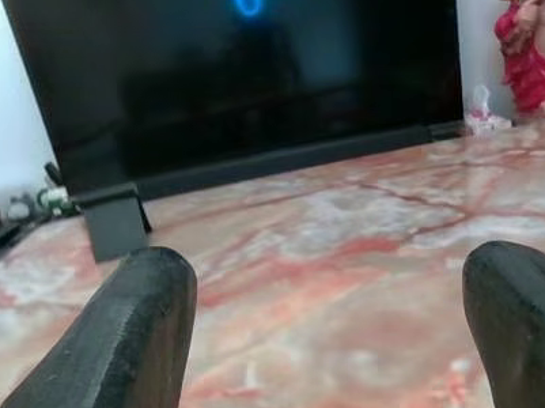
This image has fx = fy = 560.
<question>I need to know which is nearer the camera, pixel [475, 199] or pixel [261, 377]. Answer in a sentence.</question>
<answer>It looks like pixel [261, 377] is nearer.</answer>
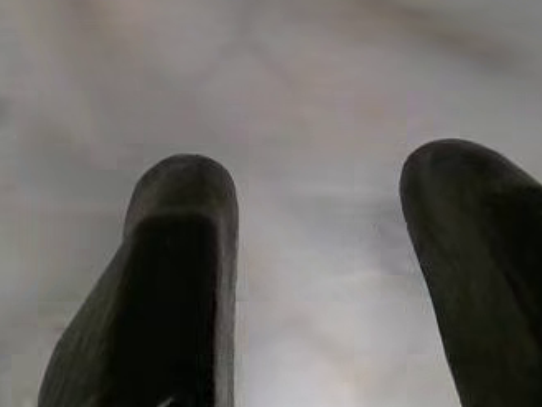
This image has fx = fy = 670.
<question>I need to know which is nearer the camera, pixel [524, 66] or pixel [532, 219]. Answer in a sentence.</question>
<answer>It looks like pixel [532, 219] is nearer.</answer>
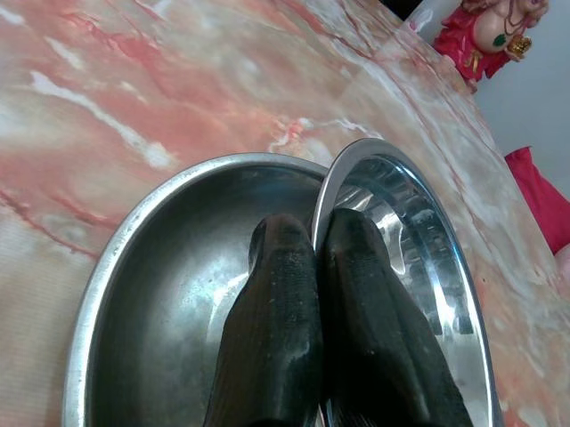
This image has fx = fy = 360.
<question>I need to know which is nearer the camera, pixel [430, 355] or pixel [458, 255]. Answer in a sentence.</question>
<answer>It looks like pixel [430, 355] is nearer.</answer>
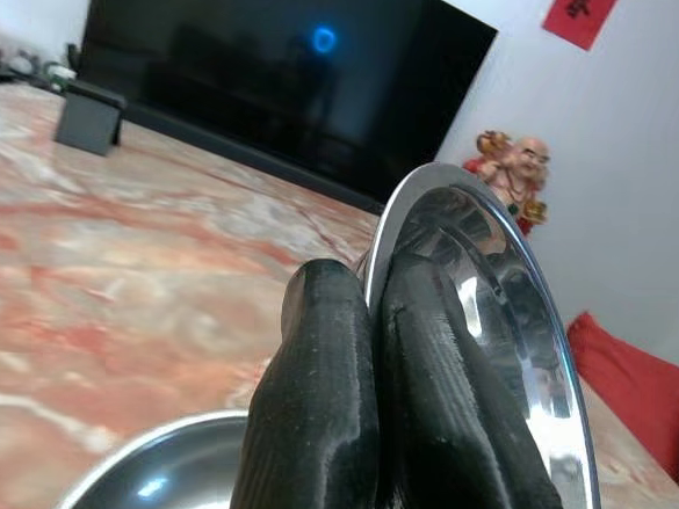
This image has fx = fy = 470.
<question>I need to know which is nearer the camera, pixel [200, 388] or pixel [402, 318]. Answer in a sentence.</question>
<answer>It looks like pixel [402, 318] is nearer.</answer>
